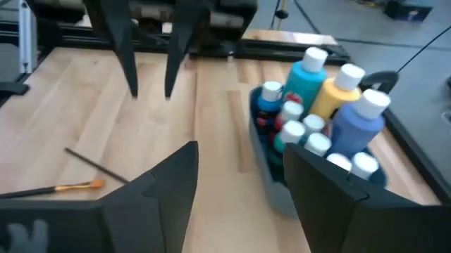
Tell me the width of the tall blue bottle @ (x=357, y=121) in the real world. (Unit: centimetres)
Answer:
4.8
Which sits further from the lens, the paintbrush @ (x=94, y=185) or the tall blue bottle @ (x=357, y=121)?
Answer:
paintbrush
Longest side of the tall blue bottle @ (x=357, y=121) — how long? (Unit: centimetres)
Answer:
8.9
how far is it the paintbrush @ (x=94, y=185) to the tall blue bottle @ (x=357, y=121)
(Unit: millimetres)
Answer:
344
